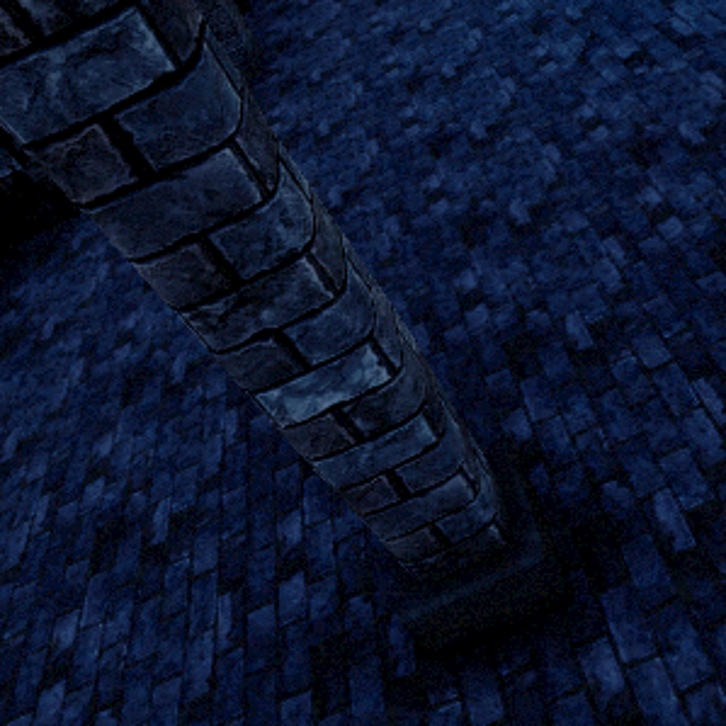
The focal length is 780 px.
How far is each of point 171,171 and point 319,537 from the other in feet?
10.1

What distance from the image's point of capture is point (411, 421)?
2921 mm

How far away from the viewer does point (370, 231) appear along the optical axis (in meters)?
6.76

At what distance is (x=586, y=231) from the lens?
17.9ft

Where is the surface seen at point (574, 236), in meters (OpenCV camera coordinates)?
(1.56, -0.93, 5.48)

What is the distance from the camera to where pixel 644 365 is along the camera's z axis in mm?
4441

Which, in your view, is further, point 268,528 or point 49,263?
point 49,263

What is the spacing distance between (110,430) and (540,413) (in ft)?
11.5

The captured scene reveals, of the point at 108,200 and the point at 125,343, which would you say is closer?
the point at 108,200

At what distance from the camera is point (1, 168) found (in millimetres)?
9374

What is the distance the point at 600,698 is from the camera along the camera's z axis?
11.3ft

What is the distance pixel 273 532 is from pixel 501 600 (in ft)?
5.98

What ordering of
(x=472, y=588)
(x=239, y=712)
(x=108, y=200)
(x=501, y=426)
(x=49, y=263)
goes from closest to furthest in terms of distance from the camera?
(x=108, y=200) < (x=472, y=588) < (x=239, y=712) < (x=501, y=426) < (x=49, y=263)

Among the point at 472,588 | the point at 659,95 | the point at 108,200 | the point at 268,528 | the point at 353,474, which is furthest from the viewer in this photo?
the point at 659,95

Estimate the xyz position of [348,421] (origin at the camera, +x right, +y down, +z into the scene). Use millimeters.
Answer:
(-28, 196, 2872)

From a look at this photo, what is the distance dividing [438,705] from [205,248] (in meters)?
2.56

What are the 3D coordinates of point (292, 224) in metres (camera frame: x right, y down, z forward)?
(-0.19, -0.42, 2.36)

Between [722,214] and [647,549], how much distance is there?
249 centimetres

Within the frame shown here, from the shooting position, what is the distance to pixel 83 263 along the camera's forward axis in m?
8.82

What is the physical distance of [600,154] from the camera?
5983 mm

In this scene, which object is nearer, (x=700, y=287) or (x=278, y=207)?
(x=278, y=207)

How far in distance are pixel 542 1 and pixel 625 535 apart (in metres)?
6.79

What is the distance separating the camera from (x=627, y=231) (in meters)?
5.25
